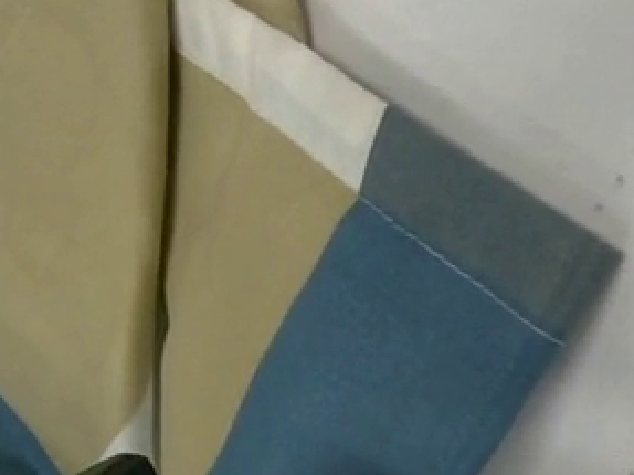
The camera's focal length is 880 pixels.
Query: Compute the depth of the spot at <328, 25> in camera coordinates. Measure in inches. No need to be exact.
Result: Estimated at 9 inches.
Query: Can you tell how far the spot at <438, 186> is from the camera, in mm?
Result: Approximately 188 millimetres.
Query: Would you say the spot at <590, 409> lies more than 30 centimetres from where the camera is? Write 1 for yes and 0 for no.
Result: 0
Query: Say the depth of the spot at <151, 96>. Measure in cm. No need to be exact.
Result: I'd say 26 centimetres.
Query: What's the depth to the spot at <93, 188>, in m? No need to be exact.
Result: Maybe 0.28 metres.
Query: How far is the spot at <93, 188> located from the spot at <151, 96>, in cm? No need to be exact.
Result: approx 4 centimetres
